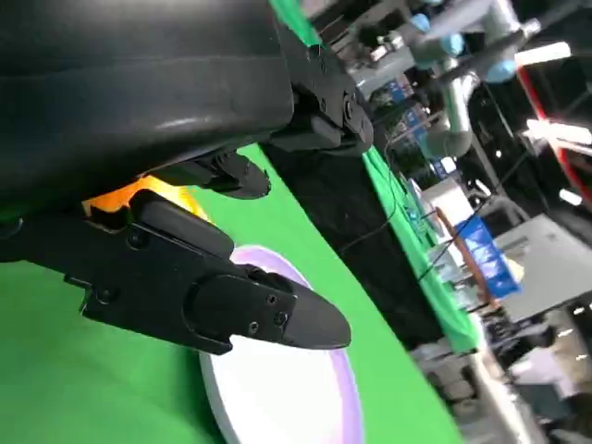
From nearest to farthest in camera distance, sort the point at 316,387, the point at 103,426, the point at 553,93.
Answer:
the point at 103,426 < the point at 316,387 < the point at 553,93

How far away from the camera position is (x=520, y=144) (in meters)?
5.290

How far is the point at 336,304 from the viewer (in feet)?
1.570

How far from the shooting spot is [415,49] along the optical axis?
142.6cm

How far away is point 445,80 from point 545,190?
568.6 centimetres

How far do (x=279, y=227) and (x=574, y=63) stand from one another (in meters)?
5.746

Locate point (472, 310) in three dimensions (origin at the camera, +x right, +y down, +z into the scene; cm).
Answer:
(50.9, 26.0, 107.9)

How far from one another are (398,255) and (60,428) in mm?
848

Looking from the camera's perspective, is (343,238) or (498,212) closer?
(343,238)

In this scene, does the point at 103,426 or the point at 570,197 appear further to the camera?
the point at 570,197

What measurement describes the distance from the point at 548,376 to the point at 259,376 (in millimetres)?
5239

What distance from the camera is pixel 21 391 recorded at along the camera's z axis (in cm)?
14.5

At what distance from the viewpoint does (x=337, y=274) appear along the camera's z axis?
54.8 centimetres

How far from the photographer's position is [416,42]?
1410 millimetres

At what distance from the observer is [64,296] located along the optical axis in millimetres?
179

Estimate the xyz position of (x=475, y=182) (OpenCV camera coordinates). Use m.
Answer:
(2.659, -0.621, 5.522)

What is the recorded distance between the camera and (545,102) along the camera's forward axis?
5084mm

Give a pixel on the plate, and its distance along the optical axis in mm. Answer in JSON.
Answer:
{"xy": [278, 399], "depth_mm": 269}
